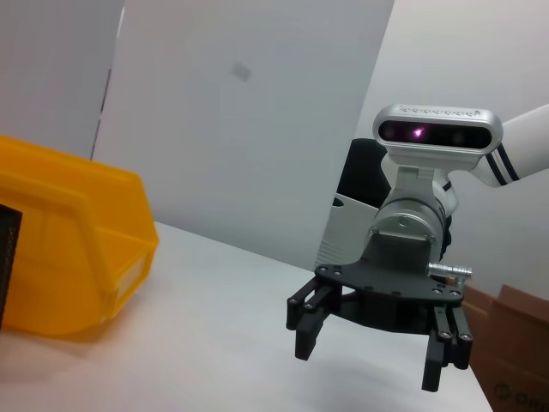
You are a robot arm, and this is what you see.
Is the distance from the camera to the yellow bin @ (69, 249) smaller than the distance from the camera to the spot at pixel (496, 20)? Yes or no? Yes.
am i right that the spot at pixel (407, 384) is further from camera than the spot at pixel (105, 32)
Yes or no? No.
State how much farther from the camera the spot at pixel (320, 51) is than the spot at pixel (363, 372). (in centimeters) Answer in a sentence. Taking the spot at pixel (363, 372) as the reference, the spot at pixel (320, 51) is farther away by 31.9 cm.
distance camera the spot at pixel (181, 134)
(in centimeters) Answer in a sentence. The estimated depth of the spot at pixel (181, 134) from the camera is 85.7 cm.
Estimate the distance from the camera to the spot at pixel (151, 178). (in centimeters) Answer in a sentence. From the viewpoint of this photo, the spot at pixel (151, 178) is 87.2 cm away.
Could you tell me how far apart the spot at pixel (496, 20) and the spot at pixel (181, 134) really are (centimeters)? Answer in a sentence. Measured point to point, the spot at pixel (496, 20) and the spot at pixel (181, 134) are 126.2 cm apart.
